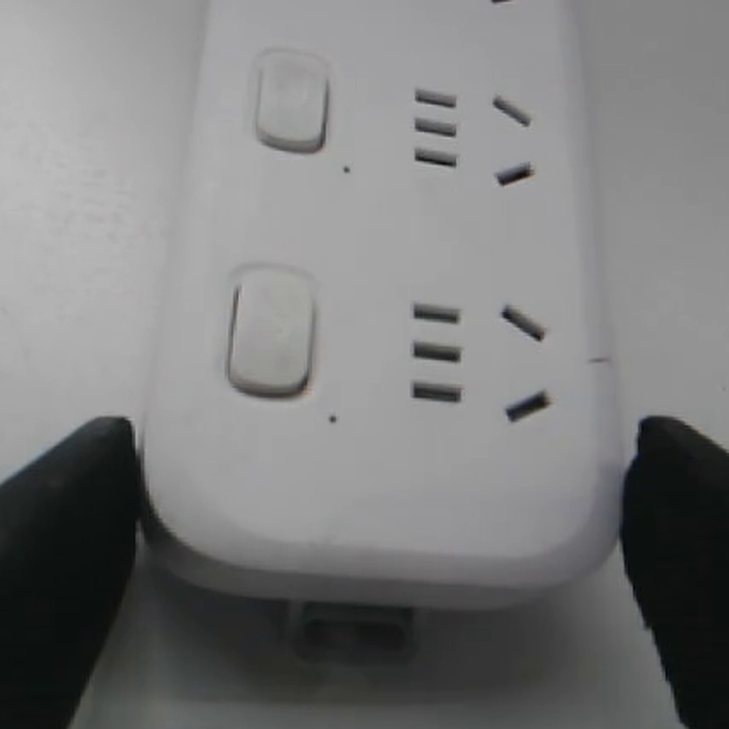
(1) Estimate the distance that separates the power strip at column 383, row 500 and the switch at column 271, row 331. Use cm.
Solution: 2.9 cm
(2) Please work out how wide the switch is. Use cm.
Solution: 1.1 cm
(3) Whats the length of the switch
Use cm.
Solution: 1.9 cm
